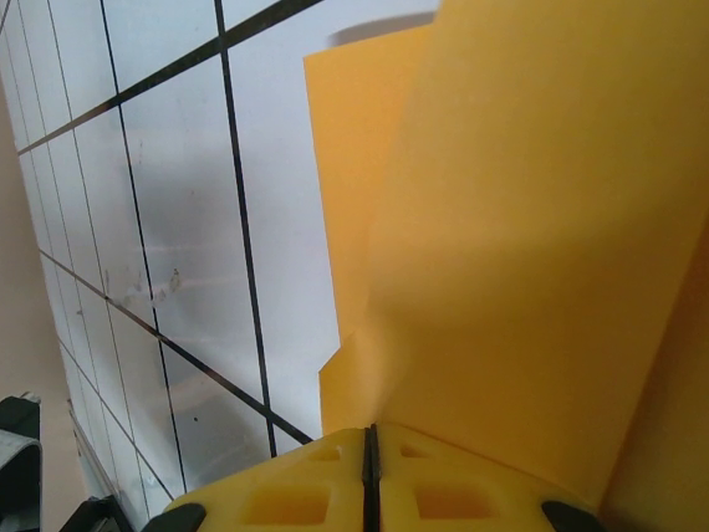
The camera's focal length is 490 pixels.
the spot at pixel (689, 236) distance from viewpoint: 4.8 centimetres
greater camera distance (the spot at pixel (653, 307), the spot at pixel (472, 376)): The spot at pixel (472, 376)
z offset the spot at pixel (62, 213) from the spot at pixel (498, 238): 29.6 centimetres
